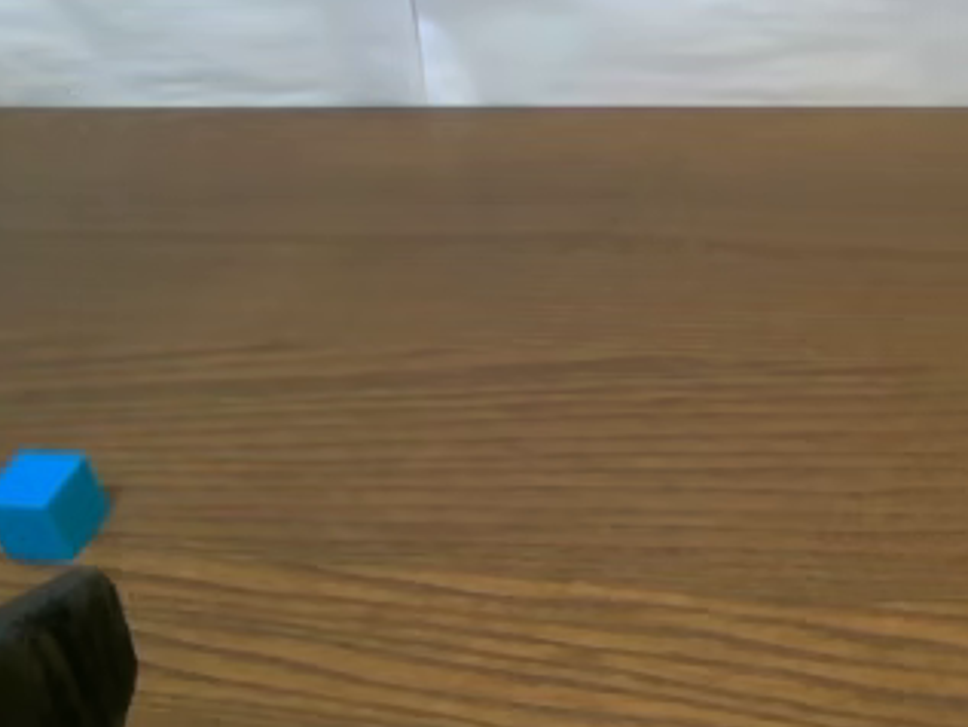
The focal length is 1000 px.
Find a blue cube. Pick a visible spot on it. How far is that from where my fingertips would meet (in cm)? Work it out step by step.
Where the fingertips would meet: at (609, 626), depth ≈ 9.9 cm
Blue cube: at (44, 505), depth ≈ 33.1 cm
Ahead = object depth - fingertip depth = 33.1 - 9.9 = 23.2 cm
Right of the fingertips ≈ -18.7 cm
Down from the fingertips ≈ 3.1 cm
Total distance = sqrt(ahead^2 + right^2 + down^2) = sqrt(23.2^2 + (-18.7)^2 + 3.1^2) = 30.0 cm
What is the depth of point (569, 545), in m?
0.336
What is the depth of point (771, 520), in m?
0.339
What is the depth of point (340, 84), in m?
0.661
